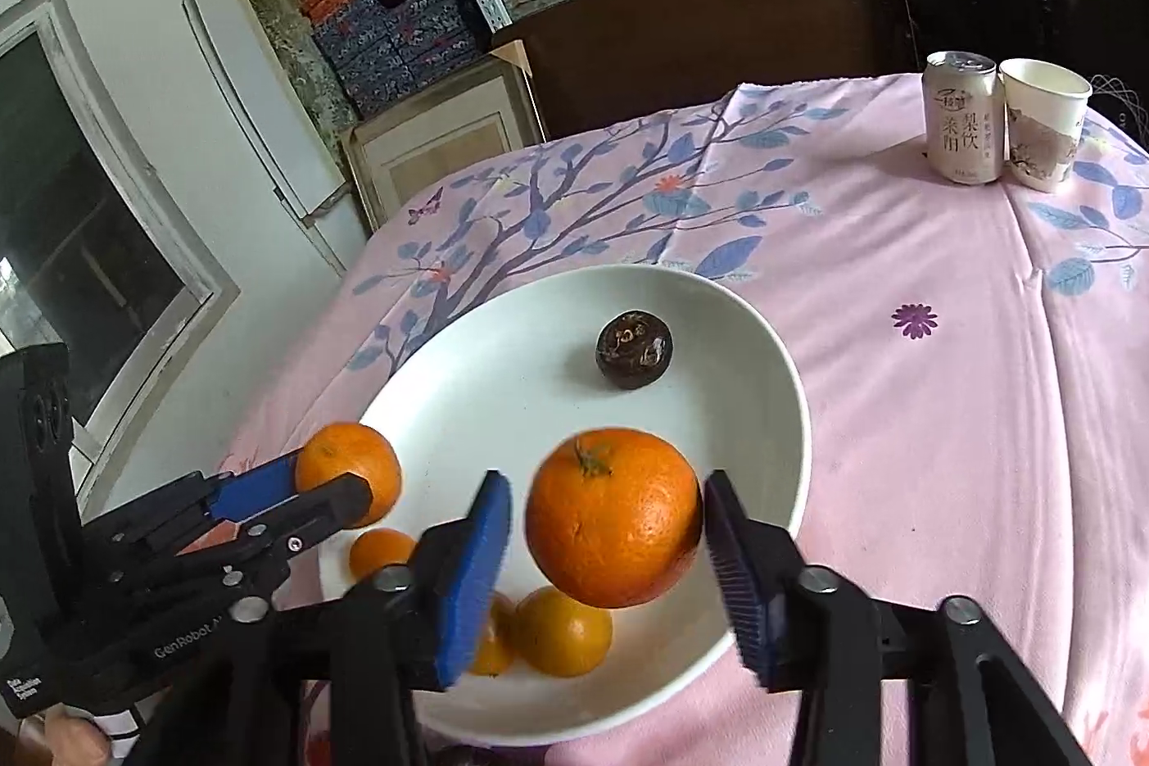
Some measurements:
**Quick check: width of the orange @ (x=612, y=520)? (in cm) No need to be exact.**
4

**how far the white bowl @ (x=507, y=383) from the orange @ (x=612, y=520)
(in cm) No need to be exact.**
21

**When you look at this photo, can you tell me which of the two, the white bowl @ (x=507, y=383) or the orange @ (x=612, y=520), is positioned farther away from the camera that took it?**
white bowl

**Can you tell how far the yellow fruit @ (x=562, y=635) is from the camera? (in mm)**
154

